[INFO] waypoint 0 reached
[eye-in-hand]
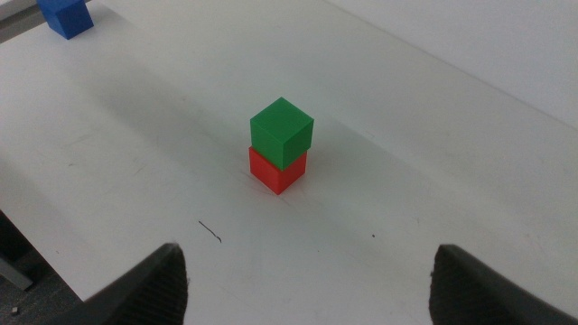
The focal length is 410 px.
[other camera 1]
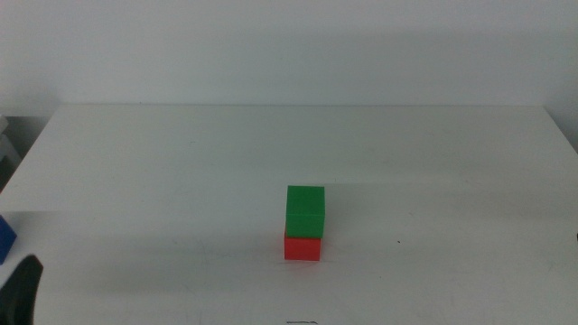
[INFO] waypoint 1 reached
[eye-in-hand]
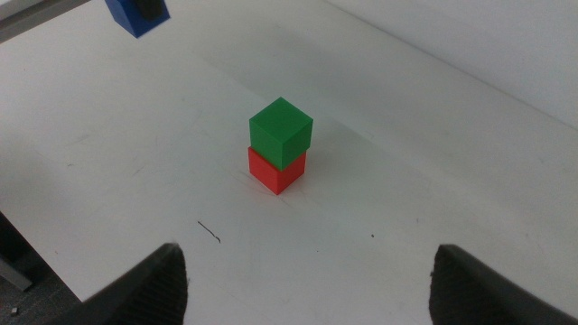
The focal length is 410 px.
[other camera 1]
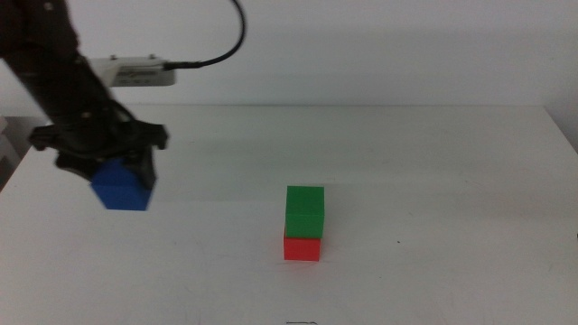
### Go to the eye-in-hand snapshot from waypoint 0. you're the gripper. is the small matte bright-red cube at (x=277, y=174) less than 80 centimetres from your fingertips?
Yes.

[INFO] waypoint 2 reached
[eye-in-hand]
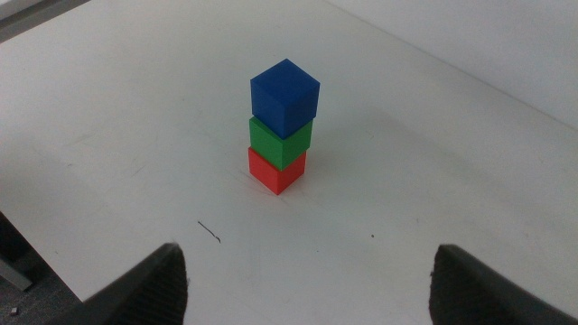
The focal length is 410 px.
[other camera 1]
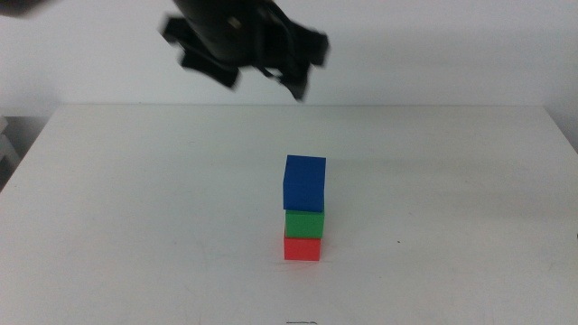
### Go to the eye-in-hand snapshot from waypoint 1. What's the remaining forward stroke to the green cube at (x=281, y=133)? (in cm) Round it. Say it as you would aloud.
Thirty-one centimetres.

